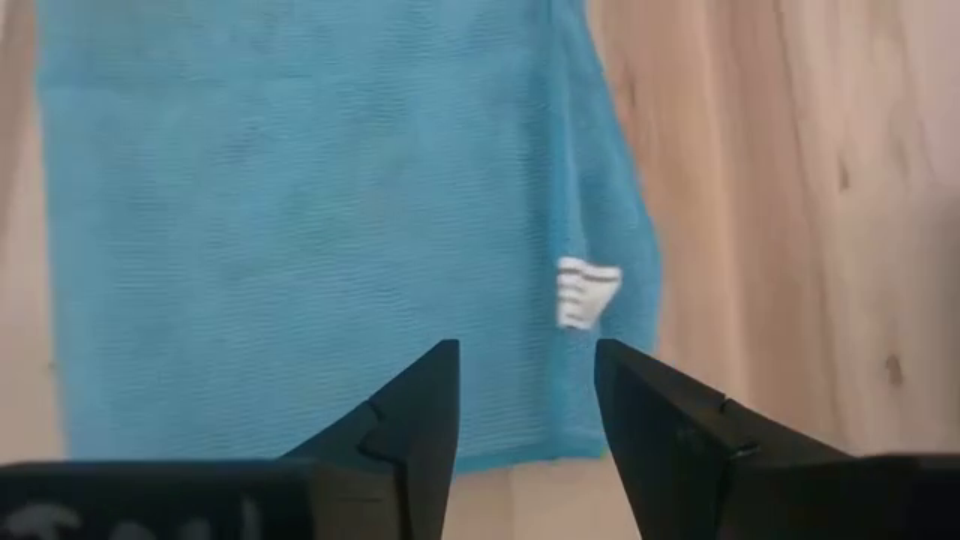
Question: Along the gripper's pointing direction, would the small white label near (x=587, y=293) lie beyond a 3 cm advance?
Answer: yes

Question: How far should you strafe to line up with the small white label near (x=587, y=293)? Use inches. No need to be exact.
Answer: 1 to the right

